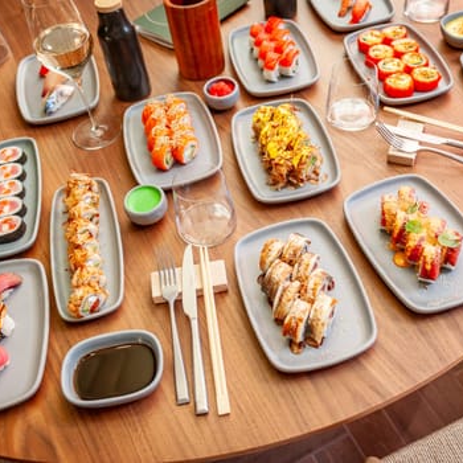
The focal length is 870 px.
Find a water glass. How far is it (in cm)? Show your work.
Pixel: (352, 97)
Endpoints: (348, 58), (352, 131)
Size in pixels = sqrt((352 - 348)**2 + (131 - 58)**2) = 73 px
Physical size ~ 10.2 cm
Depth = focal length * physical size / size in pixels = 870 * 10.2 / 73 = 121.6 cm
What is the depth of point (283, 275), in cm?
98.0
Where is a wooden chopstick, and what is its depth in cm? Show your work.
Pixel: (213, 336)
Endpoints: (201, 246), (224, 414)
Size in pixels = sqrt((224 - 201)**2 + (414 - 246)**2) = 170 px
Physical size ~ 18.3 cm
Depth = focal length * physical size / size in pixels = 870 * 18.3 / 170 = 93.7 cm
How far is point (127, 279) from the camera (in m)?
1.046
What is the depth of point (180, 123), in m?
1.192
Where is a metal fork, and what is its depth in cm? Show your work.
Pixel: (169, 298)
Endpoints: (163, 249), (183, 402)
Size in pixels = sqrt((183 - 163)**2 + (402 - 249)**2) = 154 px
Physical size ~ 18.1 cm
Depth = focal length * physical size / size in pixels = 870 * 18.1 / 154 = 102.3 cm
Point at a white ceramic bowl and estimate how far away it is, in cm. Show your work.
Pixel: (110, 343)
Endpoints: (61, 384), (162, 348)
Size in pixels = sqrt((162 - 61)**2 + (384 - 348)**2) = 107 px
Physical size ~ 12.0 cm
Depth = focal length * physical size / size in pixels = 870 * 12.0 / 107 = 97.6 cm
